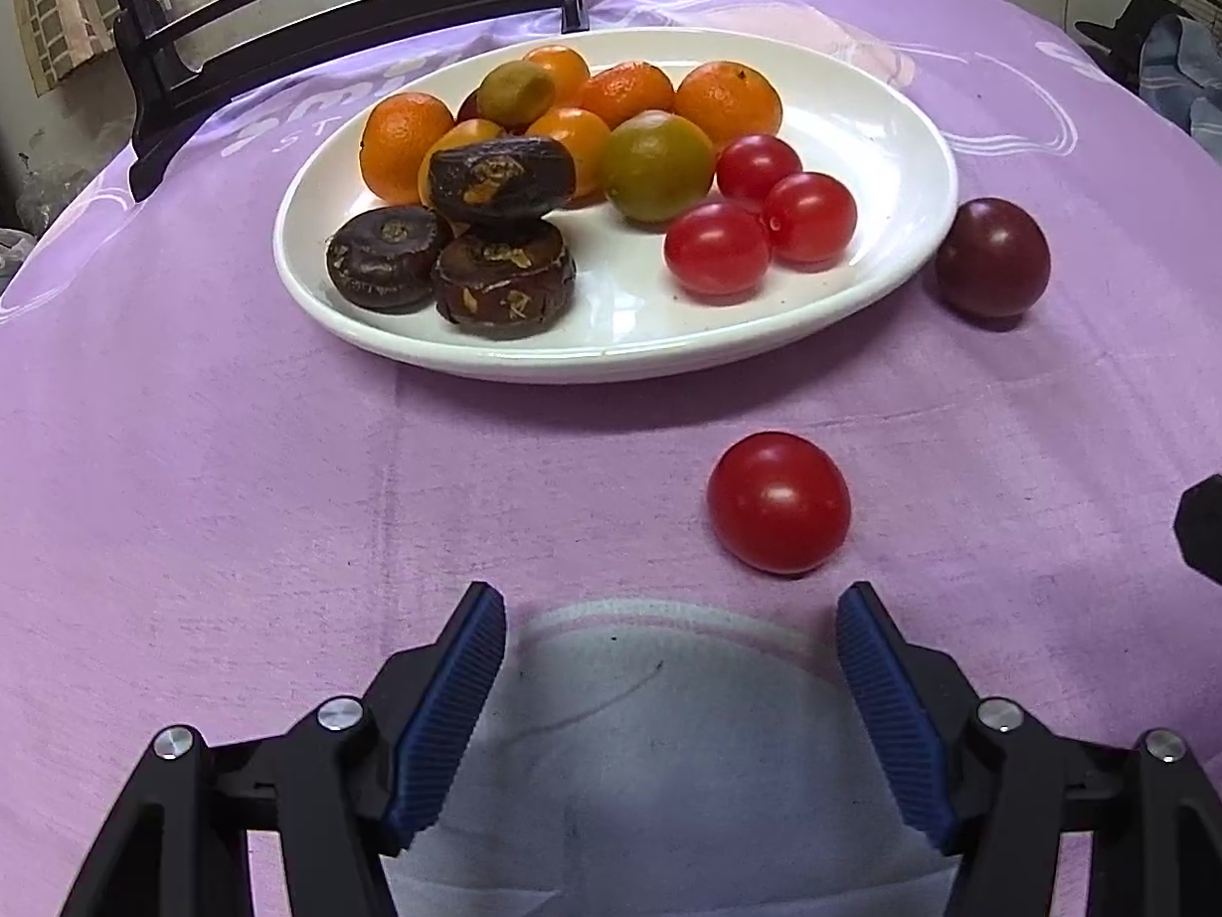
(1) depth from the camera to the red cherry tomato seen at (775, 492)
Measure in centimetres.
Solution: about 12.6 cm
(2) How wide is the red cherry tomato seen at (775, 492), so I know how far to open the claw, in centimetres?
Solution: about 3.2 cm
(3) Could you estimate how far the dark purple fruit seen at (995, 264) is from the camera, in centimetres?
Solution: about 16.7 cm
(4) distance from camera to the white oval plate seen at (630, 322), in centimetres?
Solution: about 17.6 cm
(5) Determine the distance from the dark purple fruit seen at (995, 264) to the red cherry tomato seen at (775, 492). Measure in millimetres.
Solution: about 112 mm
